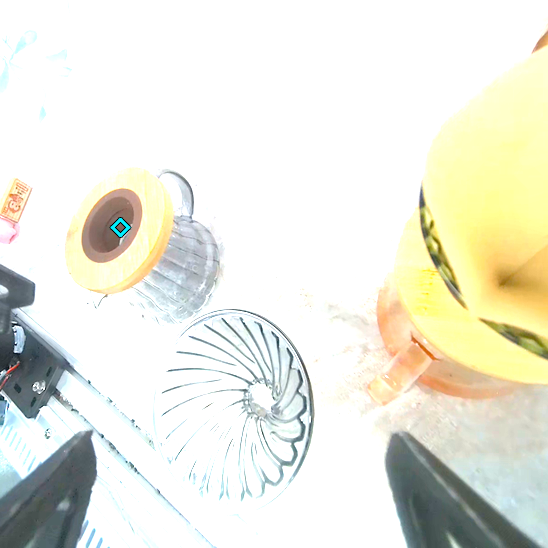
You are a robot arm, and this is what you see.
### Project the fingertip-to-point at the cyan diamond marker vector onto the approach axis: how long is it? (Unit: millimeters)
Approximately 178 millimetres

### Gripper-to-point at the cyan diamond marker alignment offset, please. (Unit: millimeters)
96 millimetres to the left, then 6 millimetres up

